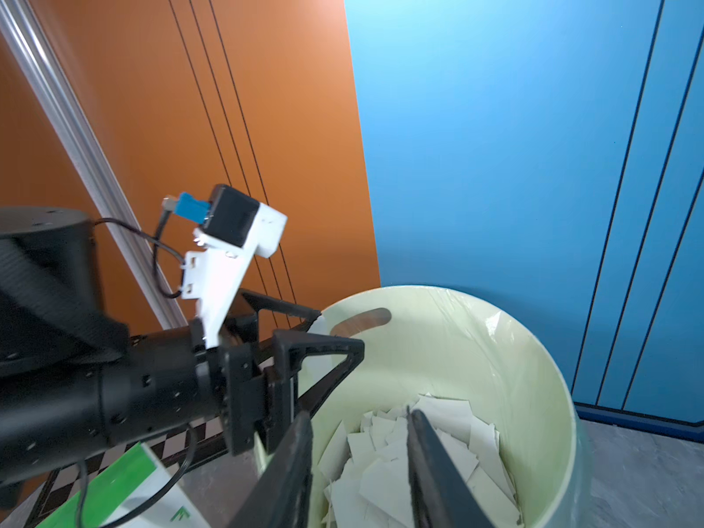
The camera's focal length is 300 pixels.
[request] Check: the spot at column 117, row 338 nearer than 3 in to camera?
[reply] Nope.
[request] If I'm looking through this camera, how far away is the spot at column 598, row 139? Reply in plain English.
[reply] Roughly 13.3 in.
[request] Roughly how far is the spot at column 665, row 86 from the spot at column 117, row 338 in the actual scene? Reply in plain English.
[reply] It's about 20.5 in.
